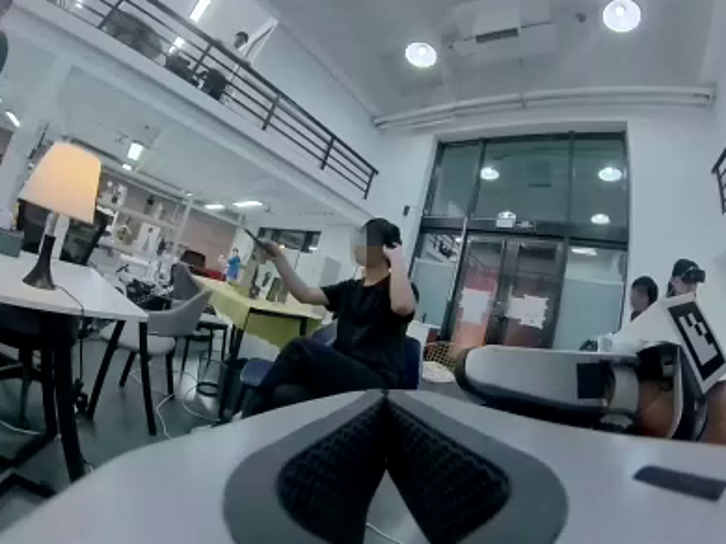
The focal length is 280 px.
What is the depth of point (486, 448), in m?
0.065
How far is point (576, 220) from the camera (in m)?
3.812
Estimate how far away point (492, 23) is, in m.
3.059
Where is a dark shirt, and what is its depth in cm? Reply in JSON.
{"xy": [371, 334], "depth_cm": 122.6}
